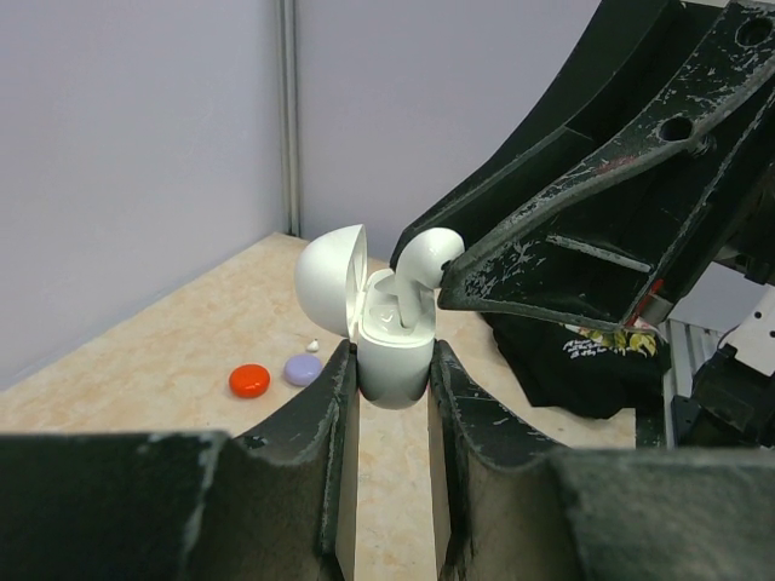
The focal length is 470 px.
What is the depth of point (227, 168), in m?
0.815
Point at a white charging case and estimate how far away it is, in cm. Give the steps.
Pixel: (354, 308)
Endpoints: (322, 236), (425, 382)
Size in the image = √((425 − 322)² + (382 − 236)²) = 179 px
True size ≈ 4.8 cm
Distance = focal length × true size / size in the image = 470 × 4.8 / 179 = 12.6 cm
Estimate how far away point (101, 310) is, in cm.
66.5
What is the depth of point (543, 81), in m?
0.711
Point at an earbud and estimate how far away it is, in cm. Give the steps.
Pixel: (434, 247)
Endpoints: (398, 304), (447, 229)
Size in the image = √((447 − 398)² + (304 − 229)²) = 90 px
True size ≈ 2.4 cm
Distance = focal length × true size / size in the image = 470 × 2.4 / 90 = 12.5 cm
